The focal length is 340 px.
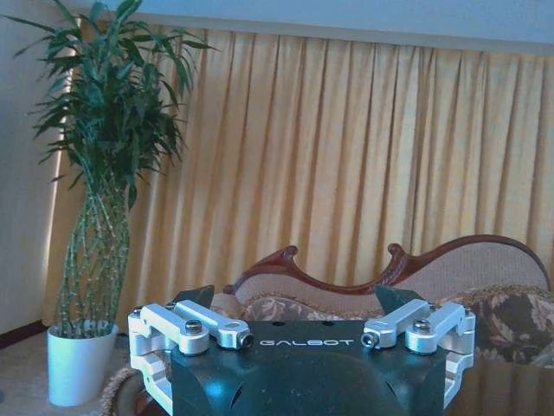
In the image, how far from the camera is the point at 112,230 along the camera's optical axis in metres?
1.761

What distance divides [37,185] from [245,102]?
155.9cm

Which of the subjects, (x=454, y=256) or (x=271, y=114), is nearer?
(x=454, y=256)

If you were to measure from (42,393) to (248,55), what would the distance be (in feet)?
7.960

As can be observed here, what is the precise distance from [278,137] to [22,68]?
1.678 meters

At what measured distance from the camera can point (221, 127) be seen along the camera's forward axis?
2.471 m

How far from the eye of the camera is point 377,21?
82.42 inches

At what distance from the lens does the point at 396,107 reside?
2.376 metres

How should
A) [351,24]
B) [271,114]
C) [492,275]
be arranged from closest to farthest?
[492,275] → [351,24] → [271,114]

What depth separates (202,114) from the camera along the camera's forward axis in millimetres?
2480

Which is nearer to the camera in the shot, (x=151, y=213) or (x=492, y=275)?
(x=492, y=275)

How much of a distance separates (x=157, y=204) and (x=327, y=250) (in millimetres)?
1260

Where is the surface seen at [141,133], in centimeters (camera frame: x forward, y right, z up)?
(177.2, -71.2, 41.0)

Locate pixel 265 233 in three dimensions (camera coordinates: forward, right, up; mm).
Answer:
(2438, -93, -154)

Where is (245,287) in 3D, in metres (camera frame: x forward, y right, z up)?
(1.832, -0.177, -0.404)

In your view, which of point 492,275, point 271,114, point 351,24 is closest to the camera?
point 492,275

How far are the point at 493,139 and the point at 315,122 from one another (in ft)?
4.097

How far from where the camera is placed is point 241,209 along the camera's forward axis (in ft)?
8.044

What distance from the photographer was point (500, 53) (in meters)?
2.388

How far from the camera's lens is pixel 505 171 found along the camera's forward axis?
236.2 cm

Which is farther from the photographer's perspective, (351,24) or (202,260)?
(202,260)

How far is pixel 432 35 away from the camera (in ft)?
7.332

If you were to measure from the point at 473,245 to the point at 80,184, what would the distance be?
2.559 metres
